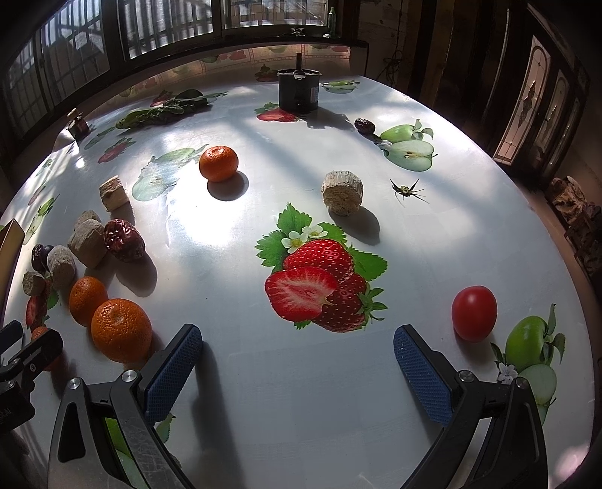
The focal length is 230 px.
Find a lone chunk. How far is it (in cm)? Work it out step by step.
Position in the image: (342, 193)
Edge pixels: (321, 191), (363, 195)
Size in pixels = √((363 - 321)² + (195 - 191)²) = 42 px
Physical size ≈ 2.7 cm
Distance = focal length × physical size / size in pixels = 230 × 2.7 / 42 = 14.8 cm
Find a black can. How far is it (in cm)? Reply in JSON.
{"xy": [299, 90], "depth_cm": 24.9}
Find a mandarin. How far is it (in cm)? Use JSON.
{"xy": [121, 335], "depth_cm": 8.3}
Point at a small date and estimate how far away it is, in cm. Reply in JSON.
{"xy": [365, 126], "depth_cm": 22.9}
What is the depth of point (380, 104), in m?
0.277
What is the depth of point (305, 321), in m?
0.117
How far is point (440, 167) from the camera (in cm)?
18.5
